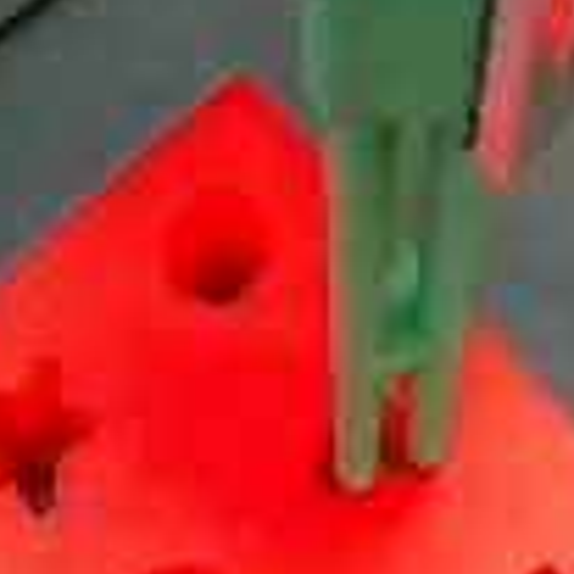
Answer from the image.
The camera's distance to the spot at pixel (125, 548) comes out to 9.5 in.
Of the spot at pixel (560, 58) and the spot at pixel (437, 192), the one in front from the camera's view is the spot at pixel (560, 58).
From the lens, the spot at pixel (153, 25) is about 15.4 in away.
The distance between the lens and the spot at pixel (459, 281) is 7.3 in.
